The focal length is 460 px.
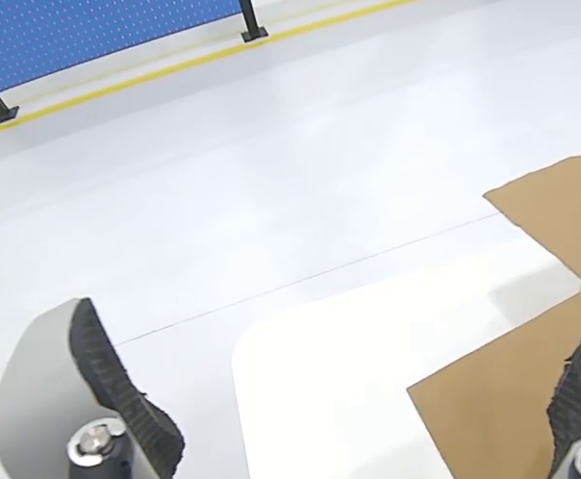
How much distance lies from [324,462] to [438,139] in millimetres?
1574

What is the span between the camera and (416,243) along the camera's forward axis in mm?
1393

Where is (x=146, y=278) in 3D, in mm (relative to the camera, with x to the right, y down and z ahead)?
(-461, 128, 1543)

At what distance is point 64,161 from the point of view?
2231 millimetres

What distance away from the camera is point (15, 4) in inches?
97.18

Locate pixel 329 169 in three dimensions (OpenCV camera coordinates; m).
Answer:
(0.145, -0.251, 1.747)

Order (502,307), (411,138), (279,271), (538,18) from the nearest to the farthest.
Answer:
(502,307) → (279,271) → (411,138) → (538,18)

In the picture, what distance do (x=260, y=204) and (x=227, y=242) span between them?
20.2 cm

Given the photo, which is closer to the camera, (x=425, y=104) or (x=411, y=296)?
(x=411, y=296)

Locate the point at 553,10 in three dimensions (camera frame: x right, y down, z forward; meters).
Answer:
(1.294, -1.141, 2.294)

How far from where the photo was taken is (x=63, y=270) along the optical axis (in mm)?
1666

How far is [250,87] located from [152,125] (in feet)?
1.612

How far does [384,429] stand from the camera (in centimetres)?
37.1

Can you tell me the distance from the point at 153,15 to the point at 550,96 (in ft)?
6.511

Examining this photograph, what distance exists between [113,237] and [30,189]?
0.629 m

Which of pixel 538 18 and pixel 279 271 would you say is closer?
pixel 279 271

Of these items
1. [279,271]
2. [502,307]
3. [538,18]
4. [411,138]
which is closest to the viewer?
[502,307]

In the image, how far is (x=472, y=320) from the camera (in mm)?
429

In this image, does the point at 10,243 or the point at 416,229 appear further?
the point at 10,243

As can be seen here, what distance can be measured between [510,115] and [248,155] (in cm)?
102.2

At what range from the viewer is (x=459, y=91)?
1.942 metres

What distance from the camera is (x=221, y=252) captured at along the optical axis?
1552 mm

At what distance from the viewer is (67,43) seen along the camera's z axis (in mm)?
2618
